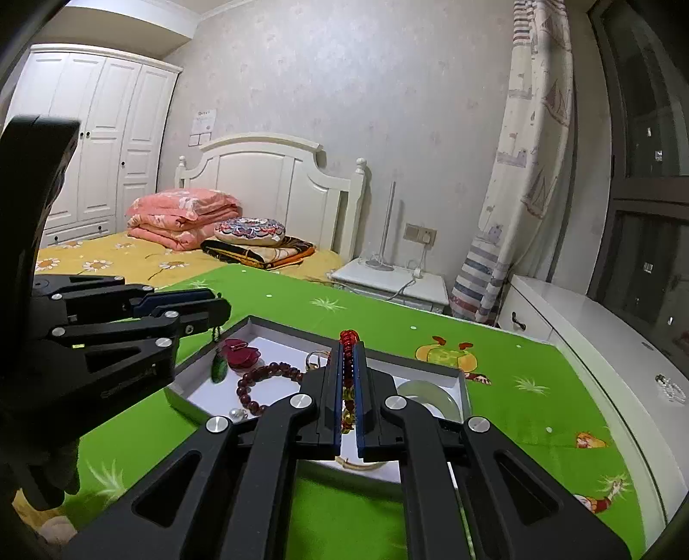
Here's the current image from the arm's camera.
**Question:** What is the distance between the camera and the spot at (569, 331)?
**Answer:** approx. 41.0 centimeters

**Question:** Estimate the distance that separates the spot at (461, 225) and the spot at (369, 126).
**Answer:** approx. 75.7 centimeters

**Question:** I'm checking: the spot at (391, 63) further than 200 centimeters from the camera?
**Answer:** nope

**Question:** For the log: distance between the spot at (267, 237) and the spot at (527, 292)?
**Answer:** approx. 109.5 centimeters

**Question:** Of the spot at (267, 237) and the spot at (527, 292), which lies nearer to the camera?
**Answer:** the spot at (527, 292)

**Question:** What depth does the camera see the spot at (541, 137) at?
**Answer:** approx. 60.8 centimeters

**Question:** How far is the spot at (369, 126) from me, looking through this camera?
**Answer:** approx. 130.7 centimeters

